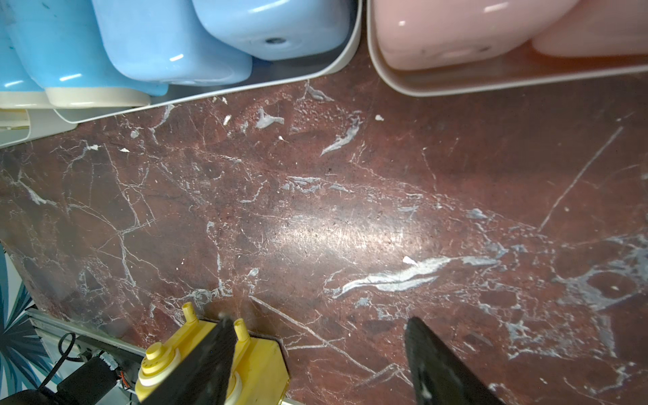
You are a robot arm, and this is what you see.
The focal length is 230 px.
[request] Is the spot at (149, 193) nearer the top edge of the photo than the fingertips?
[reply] Yes.
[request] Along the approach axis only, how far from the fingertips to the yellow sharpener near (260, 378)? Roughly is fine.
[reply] Approx. 6 cm.
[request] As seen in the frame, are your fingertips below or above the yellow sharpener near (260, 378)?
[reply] Above.
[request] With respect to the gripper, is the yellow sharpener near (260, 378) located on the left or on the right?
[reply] Left.
